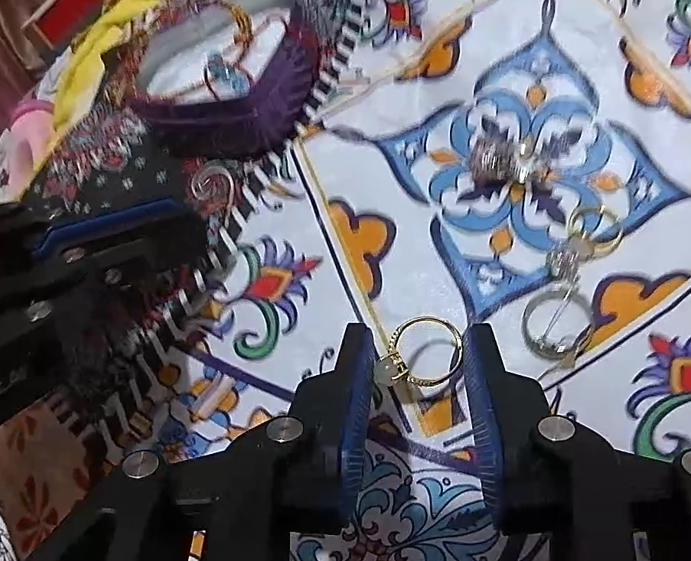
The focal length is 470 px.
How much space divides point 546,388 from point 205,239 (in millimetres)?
118

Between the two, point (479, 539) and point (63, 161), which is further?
point (63, 161)

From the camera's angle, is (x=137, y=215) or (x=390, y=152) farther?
(x=390, y=152)

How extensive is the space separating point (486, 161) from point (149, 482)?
14.9 centimetres

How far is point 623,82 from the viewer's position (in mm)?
145

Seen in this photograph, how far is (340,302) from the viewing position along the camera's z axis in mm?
156

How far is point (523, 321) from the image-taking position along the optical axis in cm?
13.5

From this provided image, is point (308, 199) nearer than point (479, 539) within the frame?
No

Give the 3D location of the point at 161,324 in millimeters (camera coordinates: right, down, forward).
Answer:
(-70, 18, 170)

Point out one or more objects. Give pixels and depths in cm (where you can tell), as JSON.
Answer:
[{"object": "sparkly brooch", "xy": [503, 161], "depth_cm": 16.2}, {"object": "silver ring", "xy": [552, 325]}, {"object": "gold ring", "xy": [426, 353]}, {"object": "charm", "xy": [594, 226], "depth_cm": 14.0}, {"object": "tin", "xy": [243, 116], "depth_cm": 18.2}]

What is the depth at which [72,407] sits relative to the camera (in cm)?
16.2

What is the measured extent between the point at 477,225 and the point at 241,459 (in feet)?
0.367

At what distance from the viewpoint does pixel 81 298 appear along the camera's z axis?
112mm

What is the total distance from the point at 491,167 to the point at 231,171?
0.110 meters

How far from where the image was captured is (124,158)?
0.747 feet

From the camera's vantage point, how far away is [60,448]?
156 mm

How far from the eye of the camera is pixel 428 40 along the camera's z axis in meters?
0.184

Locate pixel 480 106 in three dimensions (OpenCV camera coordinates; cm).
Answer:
(5.1, -6.7, 16.9)
